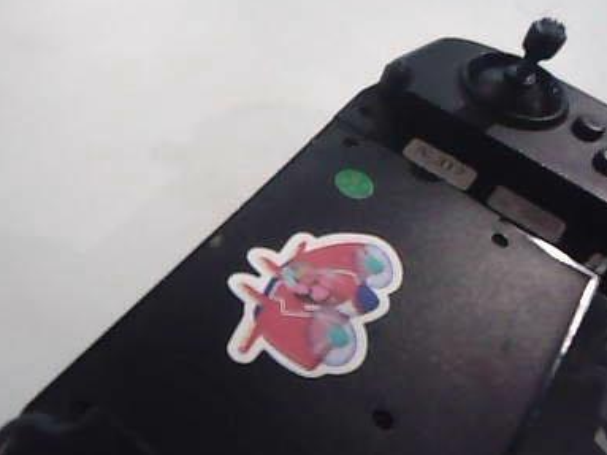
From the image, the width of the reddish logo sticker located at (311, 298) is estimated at 3.5 centimetres.
